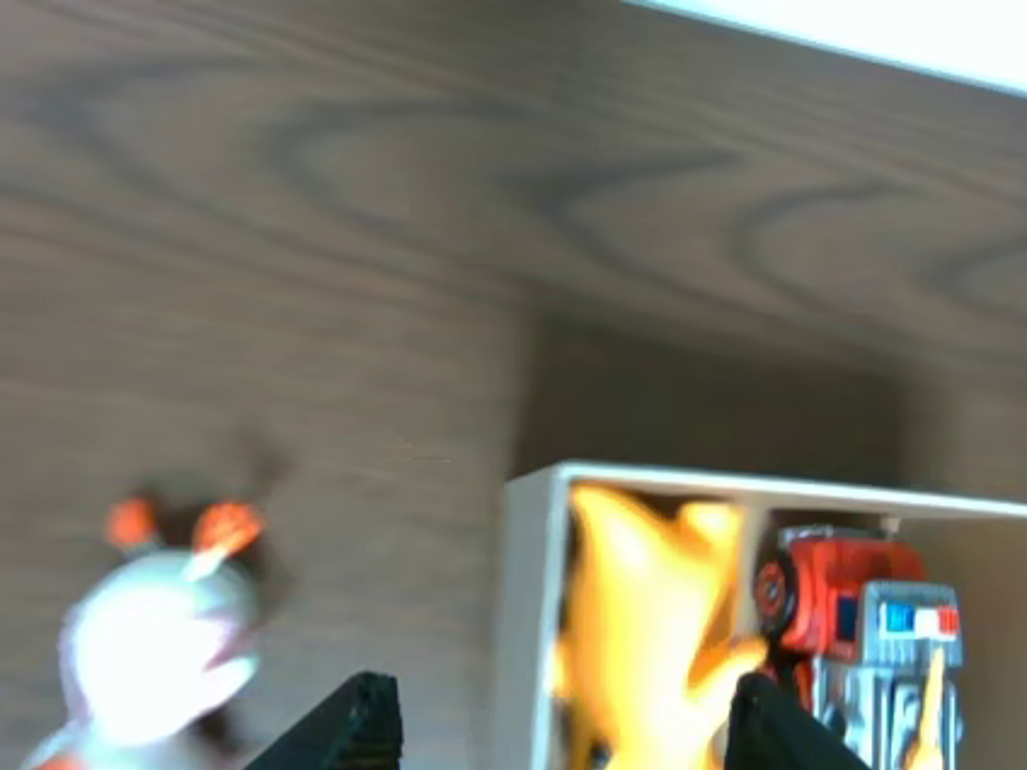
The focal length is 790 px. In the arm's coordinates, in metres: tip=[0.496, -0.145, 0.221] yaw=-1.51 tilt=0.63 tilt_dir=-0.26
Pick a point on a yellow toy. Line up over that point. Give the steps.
Yellow toy: pixel (647, 662)
Spot straight below the gripper: (416, 595)
Error right in the image: about 0.073 m
Error up in the image: about -0.017 m
Image right, in the arm's axes = (cos(yaw), sin(yaw)) = (cos(-1.51), sin(-1.51)) = (0.061, -0.998)
Image up, in the arm's axes = (-sin(yaw), cos(yaw)) = (0.998, 0.061)
Move = error right * image right + error up * image up = 0.073 * (0.061, -0.998) + (-0.017) * (0.998, 0.061) = (-0.013, -0.074) m
New position = tip + move = (0.496, -0.145) + (-0.013, -0.074) = (0.483, -0.219) m
Length of the move = sqrt((-0.013)^2 + (-0.074)^2) = 0.075 m
Lined up before moving (within 0.02 m)? 0.075 >= 0.02, so no
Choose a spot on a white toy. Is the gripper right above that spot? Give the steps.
White toy: pixel (158, 654)
Spot straight below the gripper: (416, 595)
Error right in the image: about -0.084 m
Error up in the image: about -0.016 m
Image right, in the arm's axes = (cos(yaw), sin(yaw)) = (cos(-1.51), sin(-1.51)) = (0.061, -0.998)
Image up, in the arm's axes = (-sin(yaw), cos(yaw)) = (0.998, 0.061)
Move = error right * image right + error up * image up = -0.084 * (0.061, -0.998) + (-0.016) * (0.998, 0.061) = (-0.021, 0.083) m
New position = tip + move = (0.496, -0.145) + (-0.021, 0.083) = (0.475, -0.062) m
Length of the move = sqrt((-0.021)^2 + 0.083^2) = 0.086 m
Lined up (within 0.02 m)? 0.086 >= 0.02, so no
